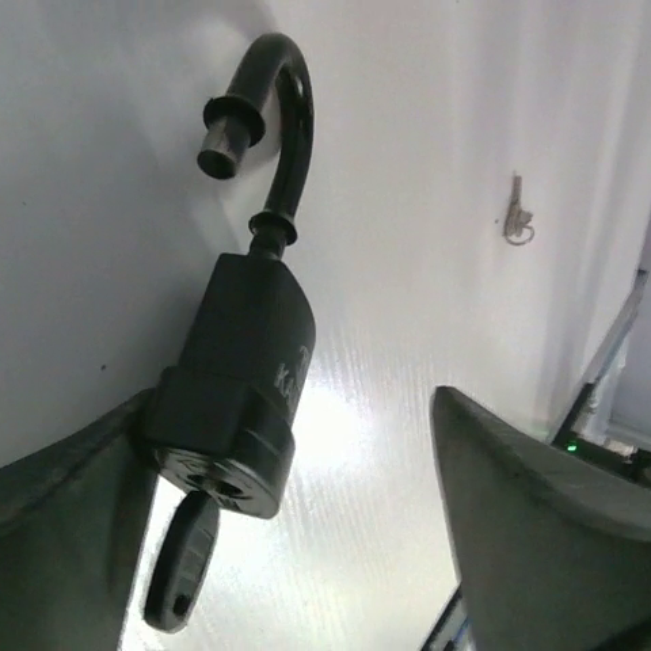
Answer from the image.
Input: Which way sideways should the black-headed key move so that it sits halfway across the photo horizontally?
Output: Right.
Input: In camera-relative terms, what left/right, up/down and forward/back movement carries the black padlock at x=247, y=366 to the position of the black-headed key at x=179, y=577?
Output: 0.015 m left, 0.045 m down, 0.004 m forward.
